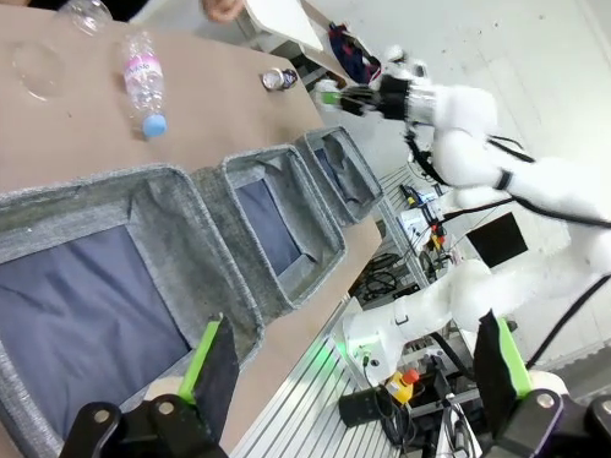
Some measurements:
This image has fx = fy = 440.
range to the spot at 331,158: 1124 mm.
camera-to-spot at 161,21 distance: 2219 mm.
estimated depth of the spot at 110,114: 526 mm.
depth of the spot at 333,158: 1123 mm.
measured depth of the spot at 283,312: 570 mm.
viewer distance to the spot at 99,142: 491 mm.
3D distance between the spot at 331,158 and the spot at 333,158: 6 mm.
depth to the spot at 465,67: 3466 mm.
